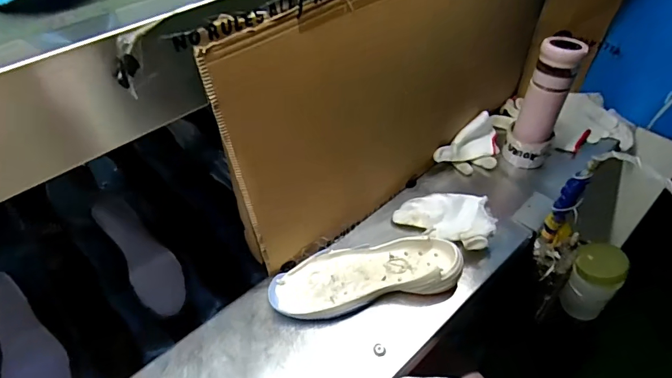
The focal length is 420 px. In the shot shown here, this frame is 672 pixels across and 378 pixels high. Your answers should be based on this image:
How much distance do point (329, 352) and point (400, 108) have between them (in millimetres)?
436

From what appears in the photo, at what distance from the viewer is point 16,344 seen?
1.946 feet

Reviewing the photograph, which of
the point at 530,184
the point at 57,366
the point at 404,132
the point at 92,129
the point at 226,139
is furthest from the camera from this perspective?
the point at 530,184

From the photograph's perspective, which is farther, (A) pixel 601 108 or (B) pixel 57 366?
(A) pixel 601 108

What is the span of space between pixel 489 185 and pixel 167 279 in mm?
622

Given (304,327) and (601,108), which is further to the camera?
(601,108)

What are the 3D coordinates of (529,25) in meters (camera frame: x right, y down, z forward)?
(0.381, -0.322, 0.829)

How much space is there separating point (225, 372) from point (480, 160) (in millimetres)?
599

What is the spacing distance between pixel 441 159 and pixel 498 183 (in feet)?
0.614

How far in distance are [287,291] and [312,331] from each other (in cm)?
6.8

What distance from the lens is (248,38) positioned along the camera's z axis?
0.405 m

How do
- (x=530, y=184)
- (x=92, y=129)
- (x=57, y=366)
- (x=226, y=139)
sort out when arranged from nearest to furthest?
(x=226, y=139) < (x=57, y=366) < (x=92, y=129) < (x=530, y=184)

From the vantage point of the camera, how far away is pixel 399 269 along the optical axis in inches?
25.38

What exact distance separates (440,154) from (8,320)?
29.03 inches

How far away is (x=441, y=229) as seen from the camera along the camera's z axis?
2.402ft

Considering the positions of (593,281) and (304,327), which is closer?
(304,327)

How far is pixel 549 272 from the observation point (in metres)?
0.750

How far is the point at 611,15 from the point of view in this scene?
2.587 ft

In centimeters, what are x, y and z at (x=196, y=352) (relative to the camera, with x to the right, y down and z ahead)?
(-19.2, 22.6, 58.3)

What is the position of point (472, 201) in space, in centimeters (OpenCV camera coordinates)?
(23.9, 2.2, 74.1)

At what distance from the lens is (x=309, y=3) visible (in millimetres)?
435

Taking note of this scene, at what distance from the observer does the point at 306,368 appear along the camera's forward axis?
571 mm

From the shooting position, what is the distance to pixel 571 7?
802 mm
